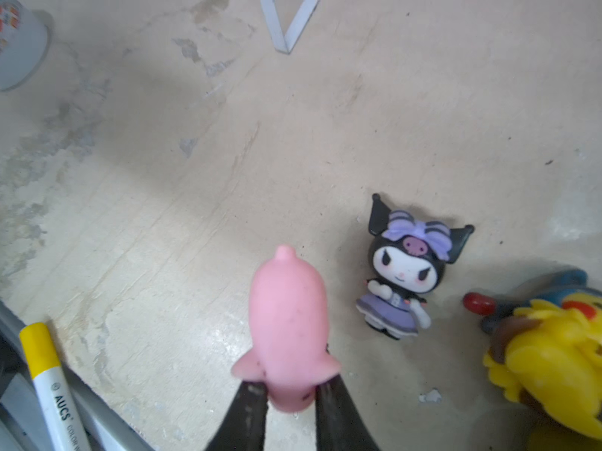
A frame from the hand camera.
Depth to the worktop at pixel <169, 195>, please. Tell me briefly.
Looks like 195mm.
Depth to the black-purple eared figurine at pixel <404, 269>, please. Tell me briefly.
Looks like 123mm.
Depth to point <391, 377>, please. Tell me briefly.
Looks like 142mm.
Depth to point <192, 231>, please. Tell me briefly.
Looks like 185mm.
